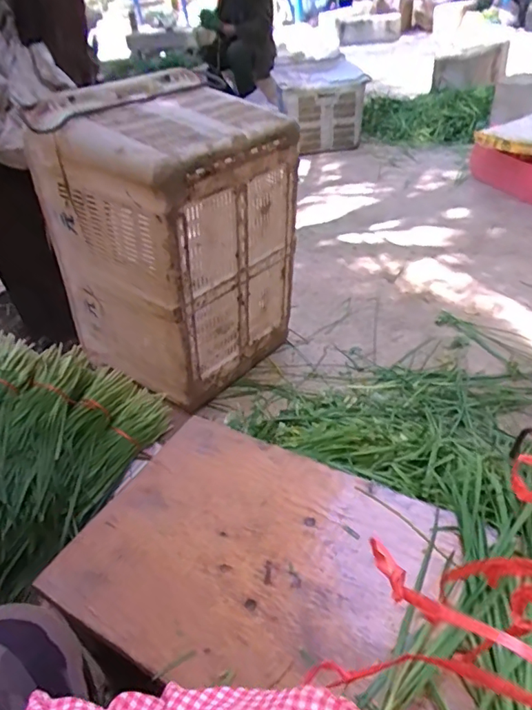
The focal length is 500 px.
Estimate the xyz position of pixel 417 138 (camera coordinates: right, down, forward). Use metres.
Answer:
(0.706, -1.012, 2.344)

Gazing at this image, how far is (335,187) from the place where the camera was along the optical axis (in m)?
2.064

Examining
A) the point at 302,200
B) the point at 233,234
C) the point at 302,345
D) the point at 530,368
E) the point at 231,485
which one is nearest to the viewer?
the point at 231,485

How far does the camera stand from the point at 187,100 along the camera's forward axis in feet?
3.293

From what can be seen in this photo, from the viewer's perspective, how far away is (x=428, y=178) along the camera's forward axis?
2.006 meters

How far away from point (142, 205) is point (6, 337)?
1.322 ft

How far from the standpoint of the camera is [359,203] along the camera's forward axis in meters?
1.978

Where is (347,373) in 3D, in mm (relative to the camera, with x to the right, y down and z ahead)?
(197, 44, 1209)

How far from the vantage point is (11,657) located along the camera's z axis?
0.391m

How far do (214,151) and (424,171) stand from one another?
146.6 centimetres

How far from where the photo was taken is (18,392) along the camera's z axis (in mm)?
962

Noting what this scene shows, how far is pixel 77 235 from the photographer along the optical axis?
3.311ft

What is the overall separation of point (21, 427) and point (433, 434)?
28.28 inches

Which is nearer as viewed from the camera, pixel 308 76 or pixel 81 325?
pixel 81 325

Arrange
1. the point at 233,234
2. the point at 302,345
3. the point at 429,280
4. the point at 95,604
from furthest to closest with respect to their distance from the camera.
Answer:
the point at 429,280 → the point at 302,345 → the point at 233,234 → the point at 95,604

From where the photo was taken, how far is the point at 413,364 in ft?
3.928

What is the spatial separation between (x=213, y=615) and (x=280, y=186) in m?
0.805

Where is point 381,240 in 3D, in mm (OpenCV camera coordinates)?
(390, -385, 1695)

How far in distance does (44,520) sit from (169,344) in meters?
0.396

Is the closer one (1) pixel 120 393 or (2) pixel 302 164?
(1) pixel 120 393

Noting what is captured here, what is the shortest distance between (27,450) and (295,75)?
6.700 ft

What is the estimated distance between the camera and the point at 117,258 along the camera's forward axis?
1.084m

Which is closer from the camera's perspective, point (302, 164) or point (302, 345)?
point (302, 345)
